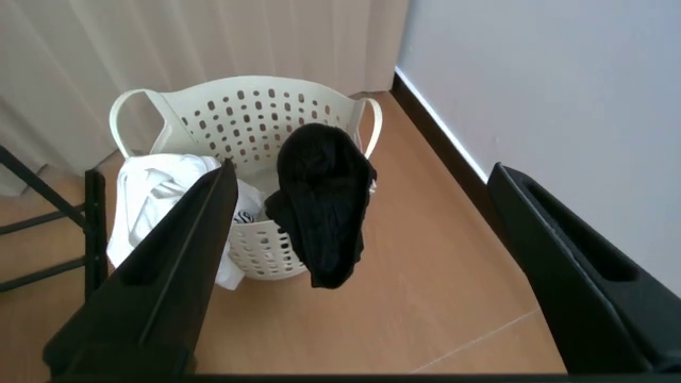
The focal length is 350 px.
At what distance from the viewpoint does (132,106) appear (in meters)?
0.86

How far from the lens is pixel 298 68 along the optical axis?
100.8 centimetres

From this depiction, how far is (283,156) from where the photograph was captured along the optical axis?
521 millimetres

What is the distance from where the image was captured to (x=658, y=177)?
53.8cm

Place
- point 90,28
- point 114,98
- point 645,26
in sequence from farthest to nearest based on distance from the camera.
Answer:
point 114,98 → point 90,28 → point 645,26

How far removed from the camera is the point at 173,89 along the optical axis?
91.5 cm

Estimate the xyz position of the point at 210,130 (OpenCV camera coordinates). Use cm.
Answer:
(-29.7, -14.3, 78.5)

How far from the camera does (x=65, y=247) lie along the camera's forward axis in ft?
2.81

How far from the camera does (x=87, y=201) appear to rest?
0.91 m

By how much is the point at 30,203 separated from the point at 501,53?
1245 millimetres

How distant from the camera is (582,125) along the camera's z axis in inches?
24.39

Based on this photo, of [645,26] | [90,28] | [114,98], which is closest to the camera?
[645,26]

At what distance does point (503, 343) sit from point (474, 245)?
0.24 meters

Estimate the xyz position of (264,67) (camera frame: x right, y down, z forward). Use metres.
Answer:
(-0.212, -0.348, 0.957)

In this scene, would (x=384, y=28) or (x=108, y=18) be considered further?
(x=384, y=28)

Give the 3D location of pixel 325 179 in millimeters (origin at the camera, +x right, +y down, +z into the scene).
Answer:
(-25, -22, 557)

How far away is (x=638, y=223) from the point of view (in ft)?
1.92

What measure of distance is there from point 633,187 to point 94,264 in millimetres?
1114

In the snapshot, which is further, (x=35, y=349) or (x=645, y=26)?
(x=35, y=349)

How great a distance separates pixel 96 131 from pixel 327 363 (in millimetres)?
855

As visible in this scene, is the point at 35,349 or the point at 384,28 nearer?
the point at 35,349

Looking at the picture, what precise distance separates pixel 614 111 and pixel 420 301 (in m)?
0.53

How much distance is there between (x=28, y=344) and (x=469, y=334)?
3.146 ft
